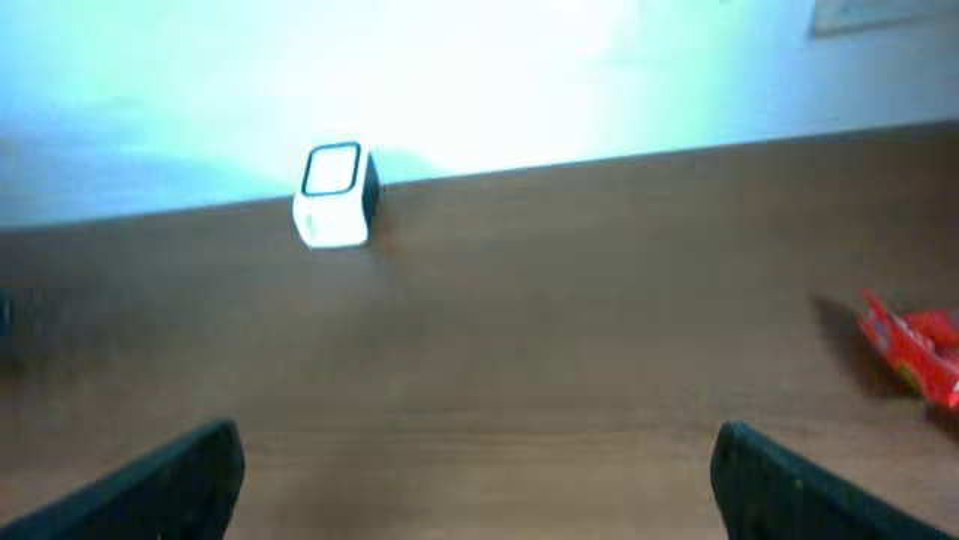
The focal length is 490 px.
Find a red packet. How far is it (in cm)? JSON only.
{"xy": [914, 345], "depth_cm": 35.3}
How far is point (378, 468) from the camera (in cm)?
39.6
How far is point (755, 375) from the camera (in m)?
0.400
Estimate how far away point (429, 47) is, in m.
0.596
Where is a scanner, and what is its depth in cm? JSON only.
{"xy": [333, 192], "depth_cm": 60.3}
